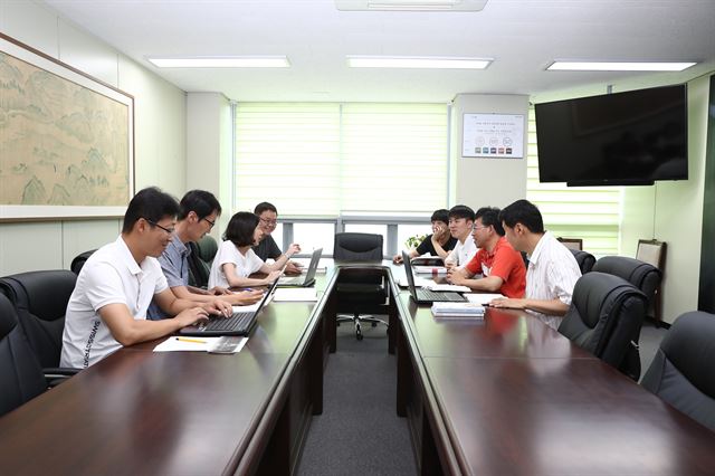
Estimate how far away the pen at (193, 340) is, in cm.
170.9
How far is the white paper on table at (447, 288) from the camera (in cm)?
305.3
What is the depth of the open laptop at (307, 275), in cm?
327.5
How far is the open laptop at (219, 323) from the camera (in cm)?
186.4
